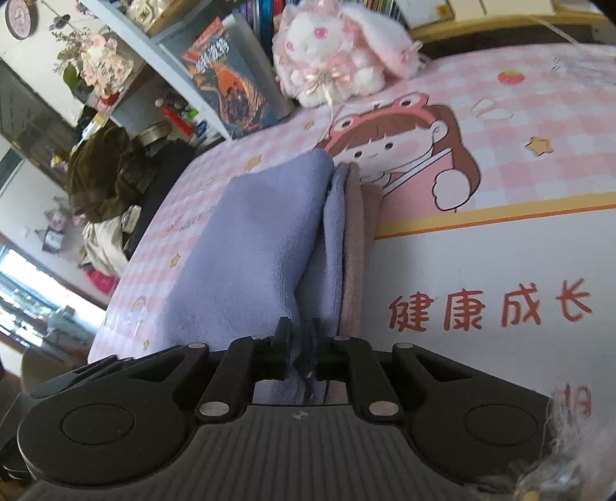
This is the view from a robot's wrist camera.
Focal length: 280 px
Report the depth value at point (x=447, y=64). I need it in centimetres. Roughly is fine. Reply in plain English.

Point (x=447, y=64) sits 30 cm from the camera.

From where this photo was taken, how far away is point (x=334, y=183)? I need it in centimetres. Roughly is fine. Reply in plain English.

Point (x=334, y=183) sits 21 cm from the camera.

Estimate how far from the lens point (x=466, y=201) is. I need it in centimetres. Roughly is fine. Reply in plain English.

From where the picture was taken, point (x=466, y=201) is about 19 cm away.

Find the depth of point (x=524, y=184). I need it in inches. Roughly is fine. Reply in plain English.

Along the camera's viewing axis, point (x=524, y=184) is 6 in out.

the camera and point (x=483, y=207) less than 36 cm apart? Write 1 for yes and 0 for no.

1

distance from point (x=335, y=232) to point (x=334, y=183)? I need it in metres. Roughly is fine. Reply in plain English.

As the crow flies, point (x=335, y=232) to point (x=334, y=183) is 0.05 m.

